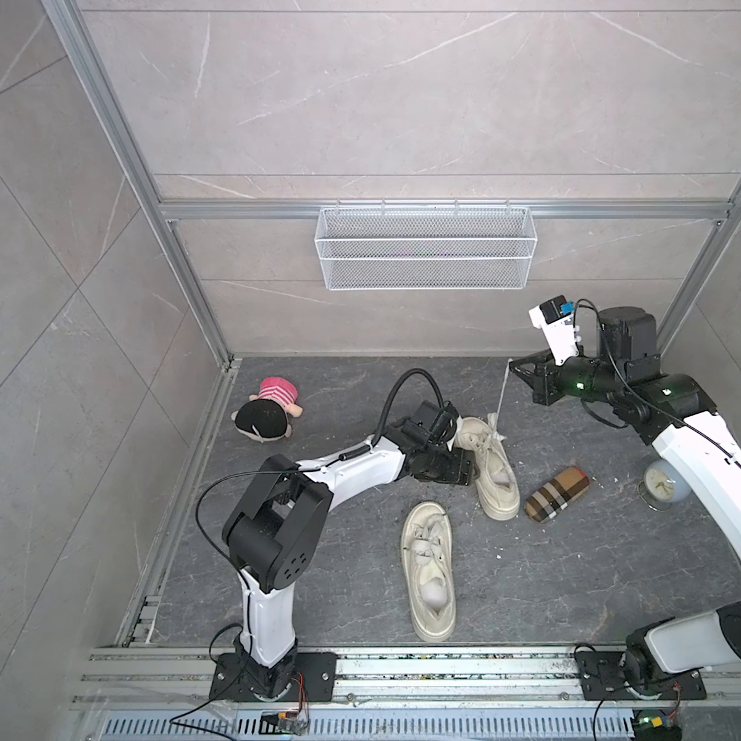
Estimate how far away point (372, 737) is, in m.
0.704
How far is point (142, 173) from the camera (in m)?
0.864
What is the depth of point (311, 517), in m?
0.489
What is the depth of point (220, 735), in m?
0.701
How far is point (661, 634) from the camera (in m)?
0.627
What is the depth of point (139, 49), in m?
0.740
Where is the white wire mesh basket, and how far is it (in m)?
(351, 256), 0.956 m
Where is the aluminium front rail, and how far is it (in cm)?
(128, 692), 74.4 cm
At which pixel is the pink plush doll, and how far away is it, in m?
(265, 415), 0.993 m
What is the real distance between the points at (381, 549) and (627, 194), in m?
0.881
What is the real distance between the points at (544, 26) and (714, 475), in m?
0.719
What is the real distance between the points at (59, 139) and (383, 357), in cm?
76.4
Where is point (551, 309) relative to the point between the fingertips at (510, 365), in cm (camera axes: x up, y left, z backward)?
7.1, -3.4, 11.2
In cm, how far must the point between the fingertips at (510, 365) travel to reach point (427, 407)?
15.3
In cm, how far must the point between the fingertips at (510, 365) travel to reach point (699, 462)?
32.0
